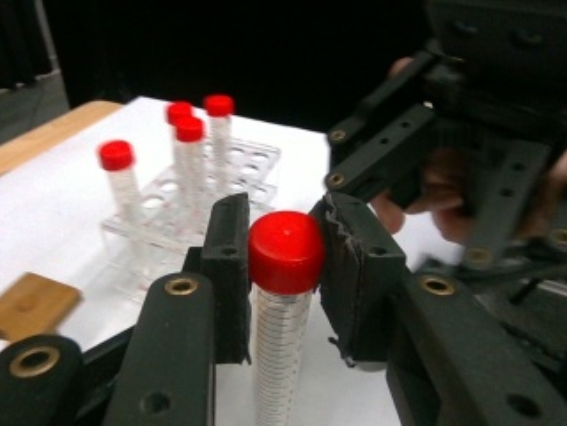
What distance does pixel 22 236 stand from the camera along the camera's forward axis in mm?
336

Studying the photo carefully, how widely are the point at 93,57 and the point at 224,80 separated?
0.546m

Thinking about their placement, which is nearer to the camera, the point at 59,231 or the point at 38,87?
the point at 59,231

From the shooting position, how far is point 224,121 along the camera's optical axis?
30.0 cm

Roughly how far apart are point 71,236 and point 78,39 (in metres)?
1.228

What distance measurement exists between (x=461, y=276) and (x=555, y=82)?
75mm

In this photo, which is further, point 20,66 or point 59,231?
point 20,66

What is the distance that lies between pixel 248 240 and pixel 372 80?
3.048 feet

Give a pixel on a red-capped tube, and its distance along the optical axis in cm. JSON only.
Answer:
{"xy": [284, 300], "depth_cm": 8.9}

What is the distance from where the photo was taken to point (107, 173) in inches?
8.98

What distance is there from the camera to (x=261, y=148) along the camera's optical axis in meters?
0.360

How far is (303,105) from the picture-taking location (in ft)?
3.465

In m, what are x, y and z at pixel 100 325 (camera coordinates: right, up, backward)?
(-0.136, -0.083, -0.273)

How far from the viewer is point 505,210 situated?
0.405 ft

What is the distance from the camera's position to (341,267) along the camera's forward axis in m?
0.083

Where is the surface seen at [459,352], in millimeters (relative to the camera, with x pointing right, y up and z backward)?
(24, -19, -55)

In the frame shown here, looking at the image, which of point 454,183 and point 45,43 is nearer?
point 454,183

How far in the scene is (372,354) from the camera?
81 millimetres
